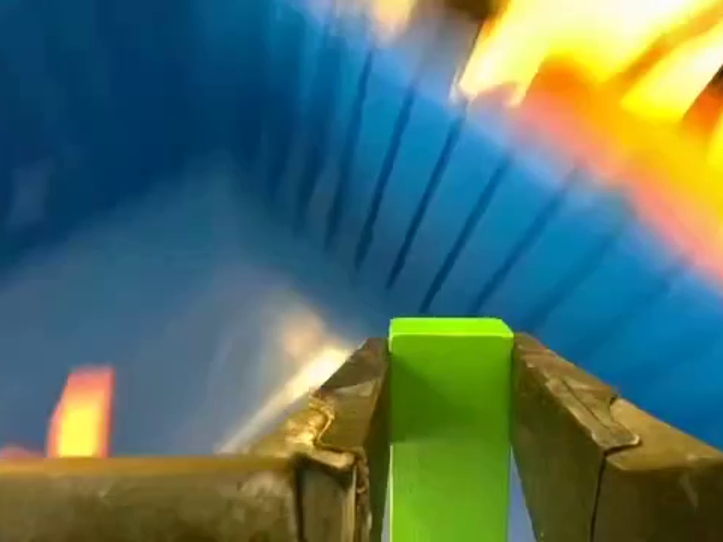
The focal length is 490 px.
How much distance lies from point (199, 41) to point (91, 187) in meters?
0.128

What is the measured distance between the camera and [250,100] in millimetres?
362

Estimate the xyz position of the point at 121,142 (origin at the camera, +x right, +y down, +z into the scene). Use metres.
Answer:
(-0.166, -0.090, 0.356)

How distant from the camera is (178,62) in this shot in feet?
1.123

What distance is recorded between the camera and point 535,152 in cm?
22.9

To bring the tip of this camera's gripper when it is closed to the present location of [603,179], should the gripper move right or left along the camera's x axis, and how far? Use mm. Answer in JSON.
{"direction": "right", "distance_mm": 93}

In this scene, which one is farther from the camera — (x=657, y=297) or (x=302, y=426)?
(x=657, y=297)

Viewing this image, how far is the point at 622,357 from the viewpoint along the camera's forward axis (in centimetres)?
25.5

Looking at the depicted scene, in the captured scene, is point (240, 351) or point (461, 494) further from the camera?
point (240, 351)

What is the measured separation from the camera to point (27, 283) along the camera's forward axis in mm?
350

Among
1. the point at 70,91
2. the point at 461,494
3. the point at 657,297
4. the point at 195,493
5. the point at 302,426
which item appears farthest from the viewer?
the point at 70,91

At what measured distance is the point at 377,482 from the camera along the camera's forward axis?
0.079 m

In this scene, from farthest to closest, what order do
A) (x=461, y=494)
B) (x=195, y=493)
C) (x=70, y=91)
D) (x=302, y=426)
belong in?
(x=70, y=91), (x=461, y=494), (x=302, y=426), (x=195, y=493)

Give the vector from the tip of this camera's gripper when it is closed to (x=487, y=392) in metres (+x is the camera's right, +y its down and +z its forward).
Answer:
(0.005, 0.005, -0.011)

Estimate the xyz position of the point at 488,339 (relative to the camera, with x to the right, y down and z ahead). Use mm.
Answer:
(25, 14, 95)

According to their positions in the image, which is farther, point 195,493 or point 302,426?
point 302,426

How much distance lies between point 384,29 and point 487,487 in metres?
0.231

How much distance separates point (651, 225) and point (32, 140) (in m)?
0.349

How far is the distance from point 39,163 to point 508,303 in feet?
1.004

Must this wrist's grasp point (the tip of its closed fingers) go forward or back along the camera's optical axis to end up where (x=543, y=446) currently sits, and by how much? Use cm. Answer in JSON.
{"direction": "back", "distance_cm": 2.6}

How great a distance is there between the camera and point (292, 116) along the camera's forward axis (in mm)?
340

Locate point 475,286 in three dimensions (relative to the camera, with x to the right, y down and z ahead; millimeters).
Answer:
(73, 10, 307)

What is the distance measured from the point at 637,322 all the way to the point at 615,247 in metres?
0.044

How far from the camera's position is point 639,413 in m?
0.066

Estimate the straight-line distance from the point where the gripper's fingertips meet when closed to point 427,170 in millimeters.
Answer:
190

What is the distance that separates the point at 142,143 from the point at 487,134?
10.09 inches

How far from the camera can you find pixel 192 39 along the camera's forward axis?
333 mm
